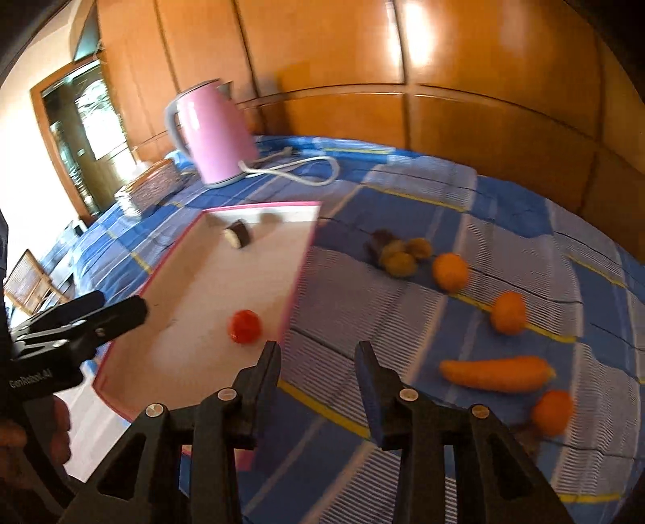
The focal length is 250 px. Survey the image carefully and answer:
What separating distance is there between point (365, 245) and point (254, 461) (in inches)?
9.03

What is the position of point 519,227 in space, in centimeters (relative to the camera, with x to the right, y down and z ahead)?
(29.1, -7.8, 26.3)

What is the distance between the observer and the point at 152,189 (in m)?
0.490

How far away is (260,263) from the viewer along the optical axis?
28.1cm

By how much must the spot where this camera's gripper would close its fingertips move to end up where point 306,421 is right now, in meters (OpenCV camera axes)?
(-0.009, 0.066, 0.031)

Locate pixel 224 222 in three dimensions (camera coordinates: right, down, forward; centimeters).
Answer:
(-14.1, -8.9, 35.0)

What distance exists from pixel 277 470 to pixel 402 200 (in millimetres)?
358

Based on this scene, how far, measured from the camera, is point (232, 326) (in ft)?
0.649

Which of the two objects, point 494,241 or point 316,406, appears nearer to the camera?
point 316,406

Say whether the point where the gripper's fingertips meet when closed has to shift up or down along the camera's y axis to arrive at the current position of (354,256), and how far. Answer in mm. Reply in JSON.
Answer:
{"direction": "up", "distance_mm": 64}

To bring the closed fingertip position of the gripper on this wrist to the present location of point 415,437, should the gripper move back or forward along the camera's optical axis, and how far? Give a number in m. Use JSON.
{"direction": "back", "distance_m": 0.073}

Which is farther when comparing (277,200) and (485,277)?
(277,200)

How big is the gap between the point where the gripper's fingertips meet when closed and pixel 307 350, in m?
0.077

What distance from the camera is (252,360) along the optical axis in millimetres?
198

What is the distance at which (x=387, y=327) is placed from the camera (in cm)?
20.7

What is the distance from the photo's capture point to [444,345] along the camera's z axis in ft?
0.611

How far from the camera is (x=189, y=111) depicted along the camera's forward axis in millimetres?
367

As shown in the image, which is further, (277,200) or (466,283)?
(277,200)

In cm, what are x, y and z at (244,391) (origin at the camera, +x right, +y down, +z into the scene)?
(-2.6, 4.0, 8.0)

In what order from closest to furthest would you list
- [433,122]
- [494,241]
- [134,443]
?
[134,443] < [494,241] < [433,122]

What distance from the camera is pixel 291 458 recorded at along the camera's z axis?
14.2cm

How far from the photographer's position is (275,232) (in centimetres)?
31.7

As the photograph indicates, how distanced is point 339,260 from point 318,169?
26.1 cm

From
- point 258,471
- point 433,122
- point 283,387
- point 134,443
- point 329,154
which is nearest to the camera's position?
point 134,443

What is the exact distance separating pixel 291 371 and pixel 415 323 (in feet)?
0.374

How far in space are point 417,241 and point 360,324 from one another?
113 mm

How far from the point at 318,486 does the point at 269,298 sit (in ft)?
0.579
